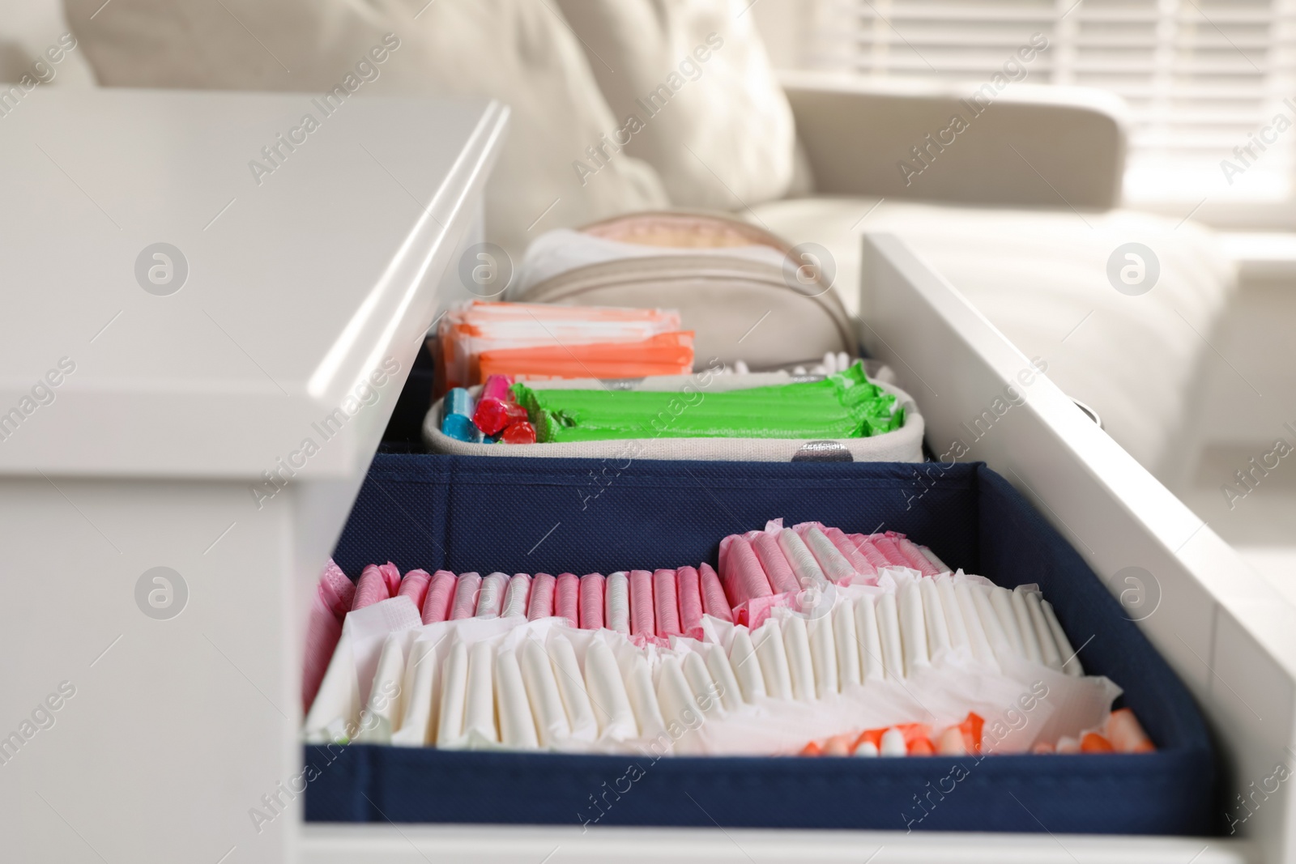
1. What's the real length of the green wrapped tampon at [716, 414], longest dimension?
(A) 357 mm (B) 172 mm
B
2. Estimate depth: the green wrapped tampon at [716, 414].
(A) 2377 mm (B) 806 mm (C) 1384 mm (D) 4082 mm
B
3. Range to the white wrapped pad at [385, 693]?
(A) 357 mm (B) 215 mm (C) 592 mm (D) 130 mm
C
